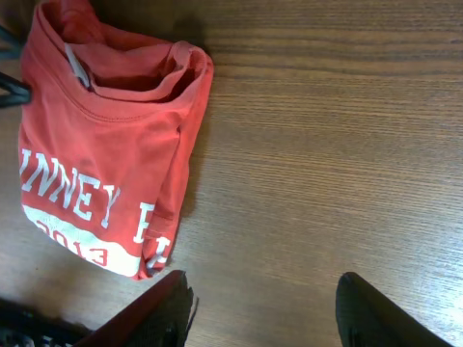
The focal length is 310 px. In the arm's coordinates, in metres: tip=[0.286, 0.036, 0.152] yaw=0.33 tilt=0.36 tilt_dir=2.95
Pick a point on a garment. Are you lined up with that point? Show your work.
Garment: at (107, 134)
Going straight down, the gripper lands at: (329, 169)
Gap right in the picture ≈ -0.169 m
Gap up in the picture ≈ 0.025 m
Picture right, in the arm's axes = (cos(yaw), sin(yaw)) = (cos(0.33), sin(0.33)) = (0.946, 0.324)
Picture up, in the arm's axes = (-sin(yaw), cos(yaw)) = (-0.324, 0.946)
Move = gap right × picture right + gap up × picture up = -0.169 × (0.946, 0.324) + 0.025 × (-0.324, 0.946) = (-0.168, -0.031) m
New position = tip + move = (0.286, 0.036) + (-0.168, -0.031) = (0.118, 0.005) m
Length of the move = √((-0.168)² + (-0.031)²) = 0.171 m
Lined up (within 0.02 m)? 0.171 ≥ 0.02, so no
